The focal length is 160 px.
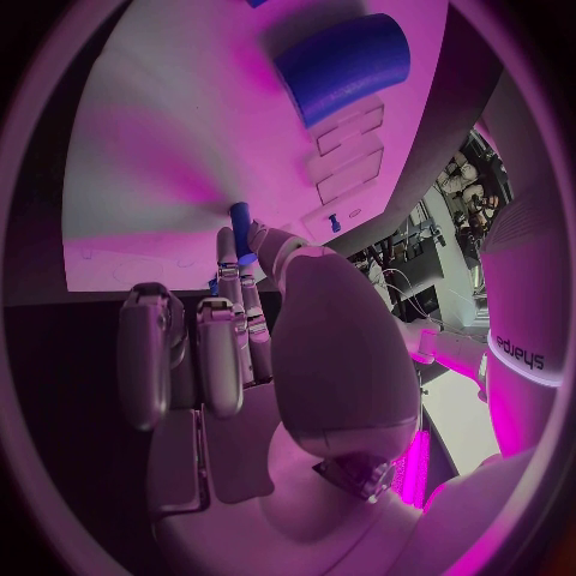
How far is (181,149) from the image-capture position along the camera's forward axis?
0.232ft

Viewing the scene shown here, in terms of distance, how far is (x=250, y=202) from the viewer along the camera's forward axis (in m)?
0.143

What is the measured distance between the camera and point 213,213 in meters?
0.133

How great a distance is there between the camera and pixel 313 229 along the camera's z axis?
0.808 ft

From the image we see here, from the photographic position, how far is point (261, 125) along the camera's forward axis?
80 millimetres

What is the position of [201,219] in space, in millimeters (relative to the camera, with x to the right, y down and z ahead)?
(-76, -51, 132)

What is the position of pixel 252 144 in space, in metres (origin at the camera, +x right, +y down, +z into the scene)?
(-0.021, -0.077, 0.091)

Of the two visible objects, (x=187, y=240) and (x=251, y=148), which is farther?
(x=187, y=240)

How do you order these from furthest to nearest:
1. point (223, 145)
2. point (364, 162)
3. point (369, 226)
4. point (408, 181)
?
1. point (369, 226)
2. point (408, 181)
3. point (364, 162)
4. point (223, 145)

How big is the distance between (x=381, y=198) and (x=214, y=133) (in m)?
0.273

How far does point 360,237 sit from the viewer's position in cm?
46.0

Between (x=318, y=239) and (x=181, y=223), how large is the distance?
0.233 m

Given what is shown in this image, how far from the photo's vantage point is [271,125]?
83 mm

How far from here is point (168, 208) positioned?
10.2 centimetres

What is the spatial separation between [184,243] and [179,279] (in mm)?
91

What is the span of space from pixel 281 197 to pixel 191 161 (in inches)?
3.69

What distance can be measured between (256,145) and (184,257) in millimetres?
138

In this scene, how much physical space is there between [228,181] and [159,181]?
52 millimetres

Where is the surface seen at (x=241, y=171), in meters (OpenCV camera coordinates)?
(-0.031, -0.070, 0.107)

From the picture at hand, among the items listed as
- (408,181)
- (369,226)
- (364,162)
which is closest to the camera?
(364,162)

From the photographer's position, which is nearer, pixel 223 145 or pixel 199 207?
pixel 223 145

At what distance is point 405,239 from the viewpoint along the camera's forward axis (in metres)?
1.284

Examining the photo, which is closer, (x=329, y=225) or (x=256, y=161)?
(x=256, y=161)
